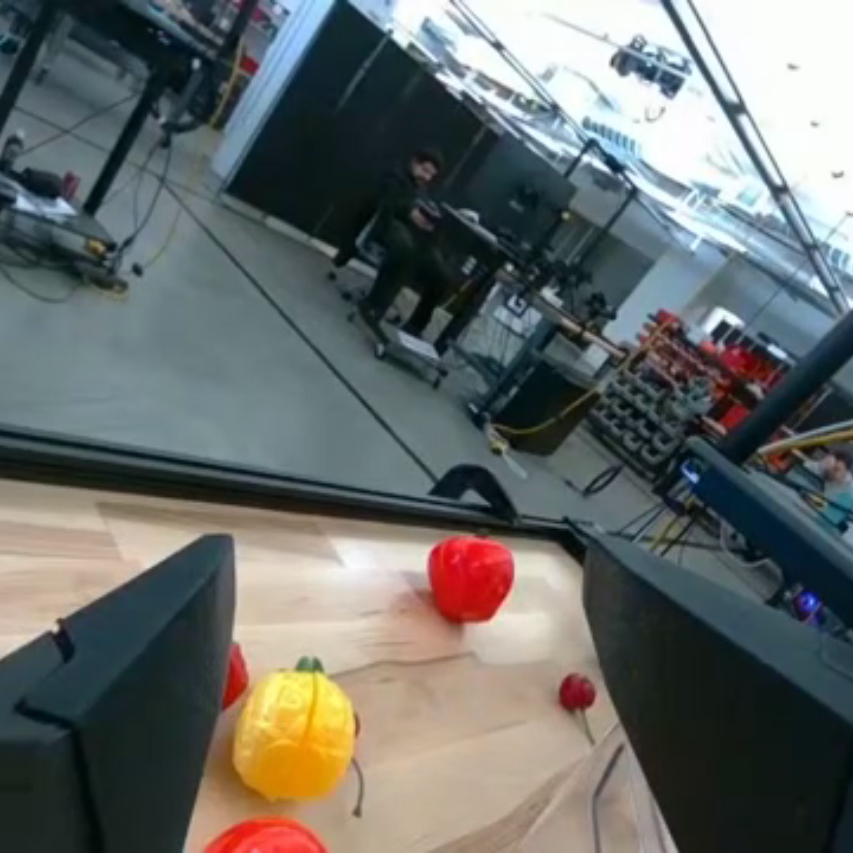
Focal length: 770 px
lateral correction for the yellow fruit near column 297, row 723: Left.
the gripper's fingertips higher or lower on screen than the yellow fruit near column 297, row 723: Higher.
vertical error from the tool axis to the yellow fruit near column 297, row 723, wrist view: Down 14.1 cm.
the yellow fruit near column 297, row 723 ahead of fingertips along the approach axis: 13.2 cm.
